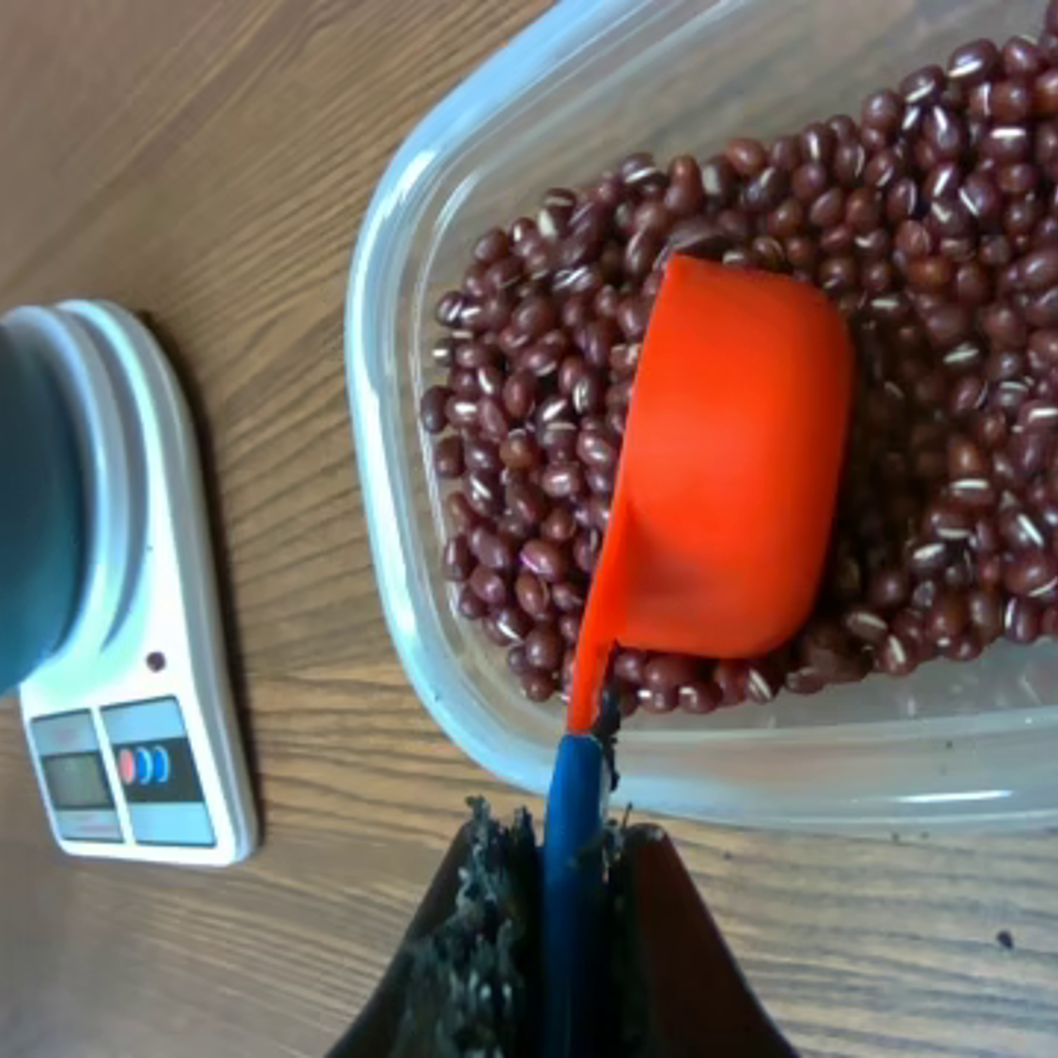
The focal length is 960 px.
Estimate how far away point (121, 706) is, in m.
0.356
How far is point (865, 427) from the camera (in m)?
0.157
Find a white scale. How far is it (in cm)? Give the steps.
Location: (127, 709)
Edge pixels: (65, 303), (154, 860)
Span in the image = √((154 - 65)² + (860 - 303)²) = 564 px
Real span ≈ 21.1 cm
Depth = focal length · real span / span in the image = 960 · 21.1 / 564 = 35.9 cm
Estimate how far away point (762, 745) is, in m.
0.128
